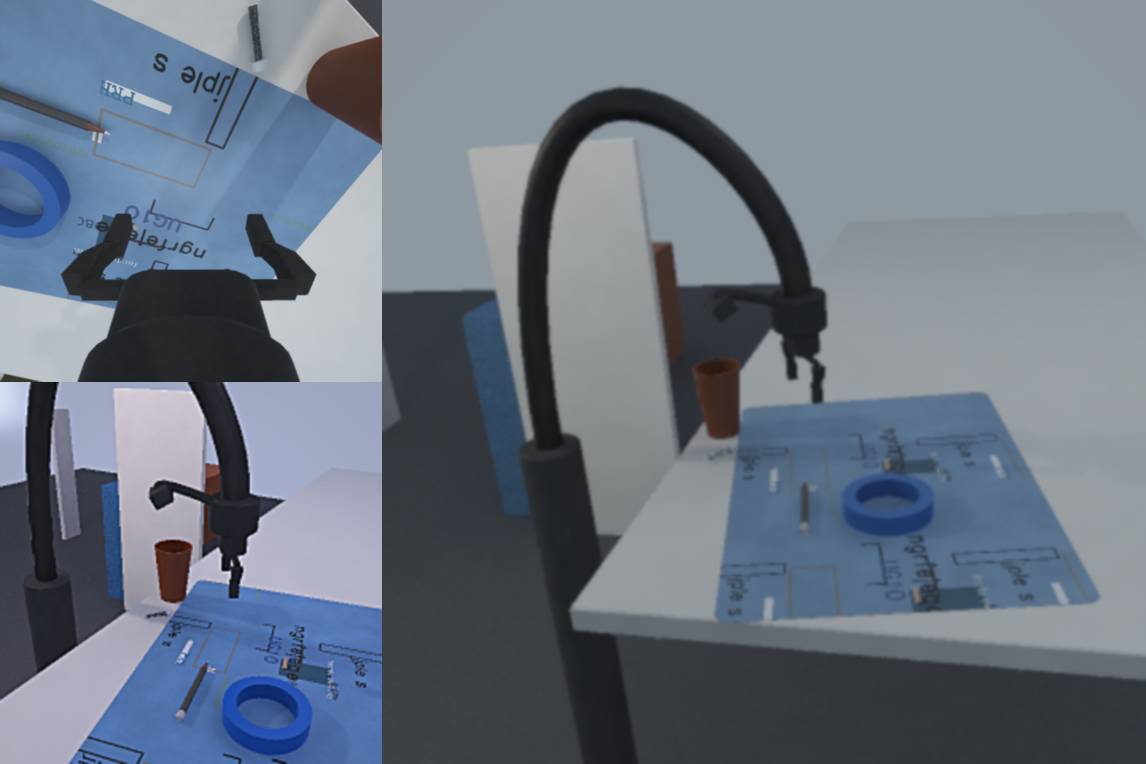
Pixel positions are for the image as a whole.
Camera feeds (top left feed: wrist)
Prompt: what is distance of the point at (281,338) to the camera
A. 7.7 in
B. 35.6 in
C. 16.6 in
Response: C.

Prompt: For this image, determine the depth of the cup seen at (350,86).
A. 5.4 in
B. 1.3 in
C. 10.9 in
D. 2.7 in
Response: A.

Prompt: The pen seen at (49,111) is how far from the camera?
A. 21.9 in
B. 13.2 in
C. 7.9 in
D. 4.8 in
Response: C.

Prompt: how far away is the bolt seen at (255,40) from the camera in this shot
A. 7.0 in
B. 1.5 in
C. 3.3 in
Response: A.

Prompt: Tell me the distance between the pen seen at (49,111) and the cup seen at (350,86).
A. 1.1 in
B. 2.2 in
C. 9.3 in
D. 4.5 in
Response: C.

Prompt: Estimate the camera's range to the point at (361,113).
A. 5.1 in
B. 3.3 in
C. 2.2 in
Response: A.

